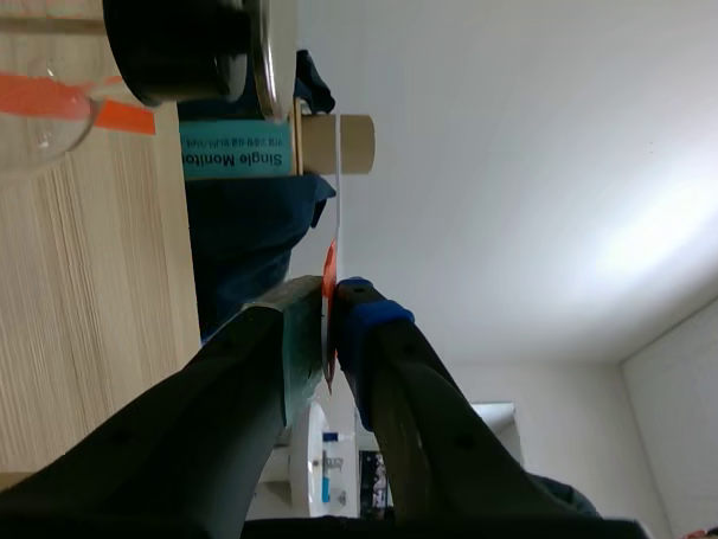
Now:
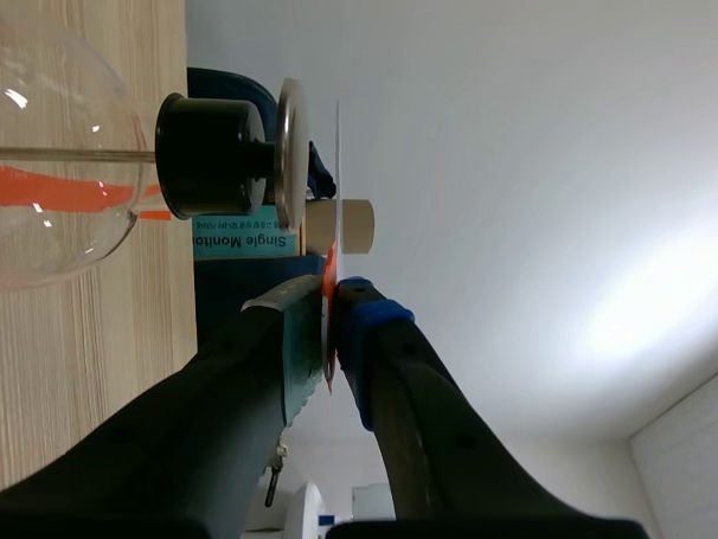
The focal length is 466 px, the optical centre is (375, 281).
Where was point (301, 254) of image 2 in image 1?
[298, 173]
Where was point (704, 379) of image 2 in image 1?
[701, 307]
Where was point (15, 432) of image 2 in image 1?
[3, 351]
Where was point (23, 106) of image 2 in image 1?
out of view
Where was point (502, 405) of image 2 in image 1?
[501, 331]
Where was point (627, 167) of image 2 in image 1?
[644, 83]
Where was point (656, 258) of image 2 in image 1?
[666, 184]
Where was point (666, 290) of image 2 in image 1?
[673, 217]
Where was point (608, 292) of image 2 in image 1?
[613, 218]
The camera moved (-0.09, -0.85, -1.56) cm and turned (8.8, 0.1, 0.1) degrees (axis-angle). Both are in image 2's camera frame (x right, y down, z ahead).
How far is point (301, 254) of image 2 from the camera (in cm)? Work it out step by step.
Same point in image 1: (298, 173)
Lens distortion: small
Without the rotation = (298, 173) rotated by (-8.8, -0.1, -0.1) degrees = (299, 246)
Parallax in y = 246 - 254 = -8 px, too small to triangulate
Estimated depth ≈ 60.7 cm
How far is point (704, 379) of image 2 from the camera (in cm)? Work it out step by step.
Same point in image 1: (701, 307)
Lens distortion: small
Without the rotation = (701, 307) rotated by (-8.8, -0.1, -0.1) degrees = (707, 379)
Parallax in x = 707 - 704 = 3 px, too small to triangulate
Estimated depth ≈ 191.4 cm
